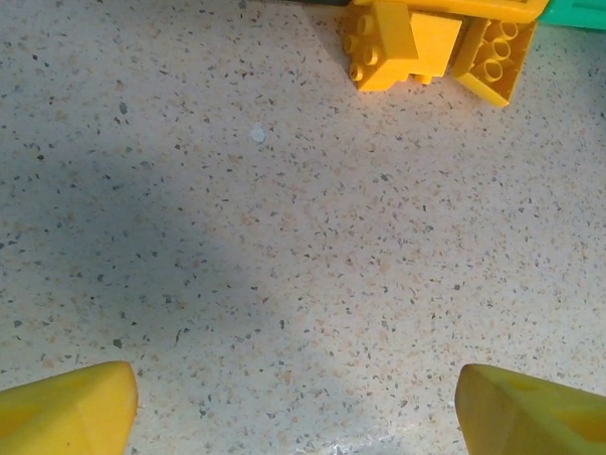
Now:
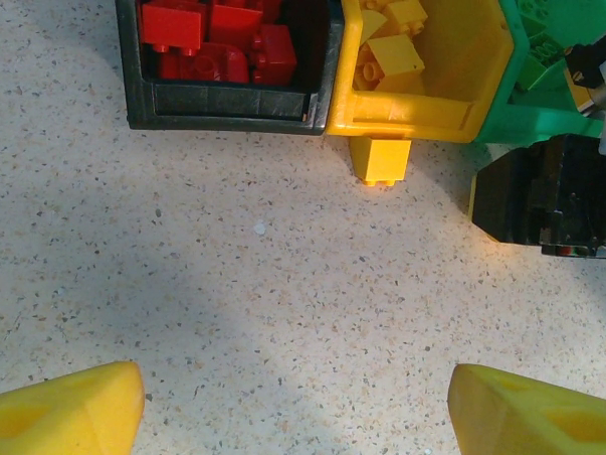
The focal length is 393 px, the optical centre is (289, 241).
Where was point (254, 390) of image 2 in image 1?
[251, 334]
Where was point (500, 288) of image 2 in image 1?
[543, 218]
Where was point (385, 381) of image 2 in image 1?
[407, 324]
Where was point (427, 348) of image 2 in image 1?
[457, 287]
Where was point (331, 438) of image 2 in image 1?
[342, 390]
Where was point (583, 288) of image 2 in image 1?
out of view
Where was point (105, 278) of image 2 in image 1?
[53, 192]
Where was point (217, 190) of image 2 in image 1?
[202, 82]
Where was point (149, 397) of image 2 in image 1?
[117, 343]
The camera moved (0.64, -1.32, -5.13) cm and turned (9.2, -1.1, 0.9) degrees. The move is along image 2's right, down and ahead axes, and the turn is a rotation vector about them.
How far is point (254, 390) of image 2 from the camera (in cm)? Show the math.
Match in image 1: (251, 334)
Lens distortion: small
With the camera's turn undone = (251, 334) rotated by (-9.2, 1.1, -0.9) degrees = (259, 404)
Parallax in y = 404 - 390 = 14 px
Pixels from centre = 404 - 241 = 163 px
Depth = (focal length * move down - pixels from centre * move ahead) / parallax = (393 * (-1.32) - 163 * (-5.13)) / 14 = (-518.76 - (-836.19)) / 14 = 317.43 / 14 = 22.7 cm
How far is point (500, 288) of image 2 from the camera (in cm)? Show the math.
Match in image 1: (543, 218)
Lens distortion: small
With the camera's turn undone = (543, 218) rotated by (-9.2, 1.1, -0.9) degrees = (555, 277)
Parallax in x = 555 - 500 = 55 px
Pixels from centre = 555 - 289 = 266 px
Depth = (focal length * move right - pixels from centre * move ahead) / parallax = (393 * 0.64 - 266 * (-5.13)) / 55 = (251.52 - (-1364.58)) / 55 = 1616.1 / 55 = 29.4 cm
